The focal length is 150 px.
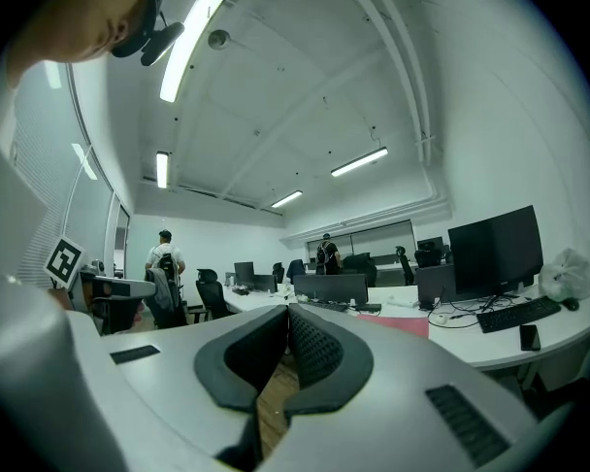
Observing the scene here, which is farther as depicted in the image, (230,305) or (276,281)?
(276,281)

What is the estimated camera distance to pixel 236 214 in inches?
187.62

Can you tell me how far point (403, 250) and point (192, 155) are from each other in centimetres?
470.3

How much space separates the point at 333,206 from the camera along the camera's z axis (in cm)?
452.8

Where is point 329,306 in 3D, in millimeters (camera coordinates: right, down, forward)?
(262, 534, 1047)

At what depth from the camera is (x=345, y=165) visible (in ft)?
8.647

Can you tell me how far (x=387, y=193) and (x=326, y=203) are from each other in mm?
1901

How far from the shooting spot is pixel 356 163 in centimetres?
252.3

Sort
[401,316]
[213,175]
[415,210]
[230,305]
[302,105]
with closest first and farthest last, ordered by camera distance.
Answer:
[401,316] < [230,305] < [302,105] < [415,210] < [213,175]

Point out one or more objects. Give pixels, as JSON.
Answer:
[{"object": "mat", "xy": [393, 324]}]

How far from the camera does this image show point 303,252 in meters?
5.543

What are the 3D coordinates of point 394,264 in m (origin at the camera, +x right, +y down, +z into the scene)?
(2.404, 0.701, 3.164)

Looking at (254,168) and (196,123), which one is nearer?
(196,123)

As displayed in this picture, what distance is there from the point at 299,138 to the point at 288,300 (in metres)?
2.861

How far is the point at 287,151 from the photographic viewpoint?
2932mm

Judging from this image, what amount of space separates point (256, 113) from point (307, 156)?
4.928 ft

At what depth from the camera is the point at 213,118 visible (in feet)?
6.331

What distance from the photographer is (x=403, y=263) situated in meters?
2.075
